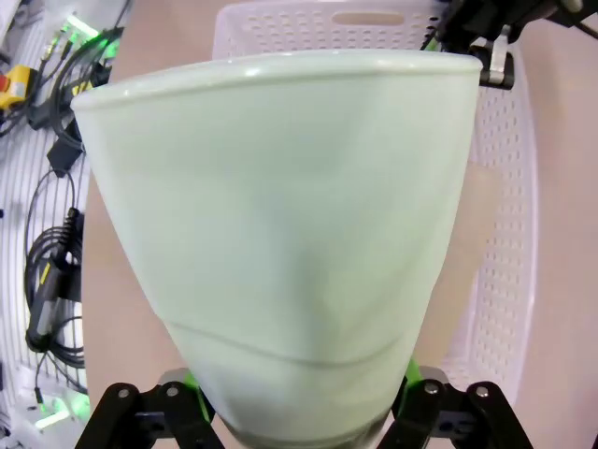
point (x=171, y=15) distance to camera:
29.7 cm
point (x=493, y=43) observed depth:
14.1 cm
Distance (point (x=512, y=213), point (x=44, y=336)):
64.9 cm
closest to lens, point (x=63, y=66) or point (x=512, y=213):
Point (x=512, y=213)
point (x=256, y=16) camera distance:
20.4 cm
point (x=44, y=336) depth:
43.5 cm
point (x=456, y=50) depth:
17.6 cm
